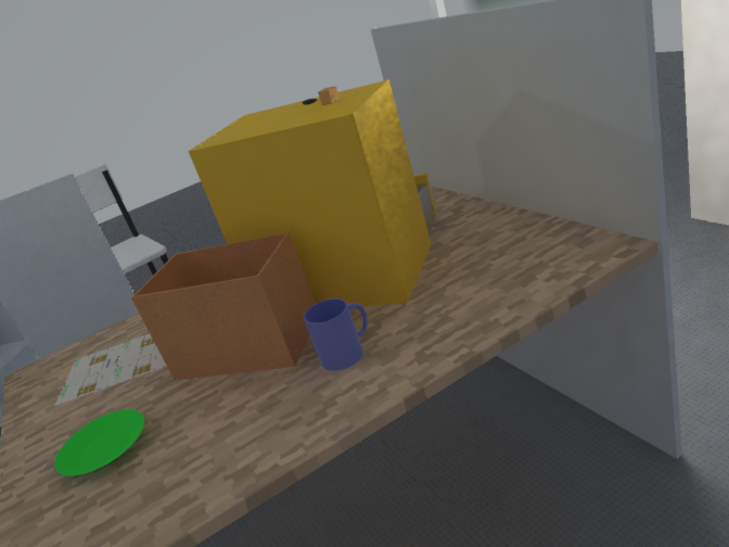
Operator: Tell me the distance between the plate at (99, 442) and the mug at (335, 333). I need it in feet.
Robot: Estimated: 1.7 feet.
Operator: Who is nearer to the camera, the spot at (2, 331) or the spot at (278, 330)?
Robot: The spot at (278, 330) is closer to the camera.
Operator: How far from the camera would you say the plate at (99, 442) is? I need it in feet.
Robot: Roughly 3.9 feet from the viewpoint.
